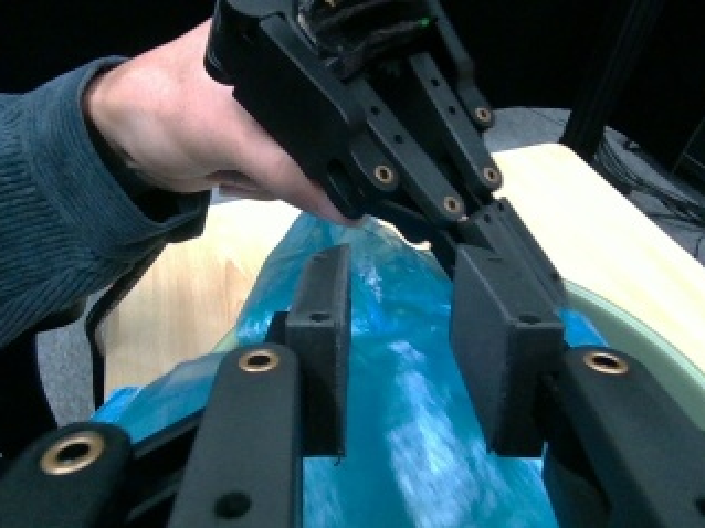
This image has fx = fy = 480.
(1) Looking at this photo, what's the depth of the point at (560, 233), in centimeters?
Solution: I'd say 54.1 cm.
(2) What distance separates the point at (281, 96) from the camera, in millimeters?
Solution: It's 133 mm away.
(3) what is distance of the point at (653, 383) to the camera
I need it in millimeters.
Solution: Roughly 63 mm from the viewpoint.
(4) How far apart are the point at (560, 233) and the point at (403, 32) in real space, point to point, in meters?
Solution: Just about 0.459 m.
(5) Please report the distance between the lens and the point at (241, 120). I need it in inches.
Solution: 6.1 in, roughly.
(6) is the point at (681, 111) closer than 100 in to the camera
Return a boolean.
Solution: True
